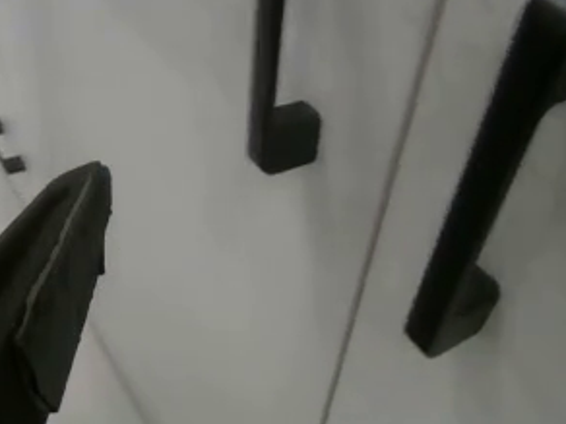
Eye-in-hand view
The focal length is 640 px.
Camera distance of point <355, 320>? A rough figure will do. 0.24 m
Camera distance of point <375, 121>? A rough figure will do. 0.19 m
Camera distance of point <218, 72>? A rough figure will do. 0.27 m
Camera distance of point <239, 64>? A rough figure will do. 0.25 m
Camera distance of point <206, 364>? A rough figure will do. 0.42 m
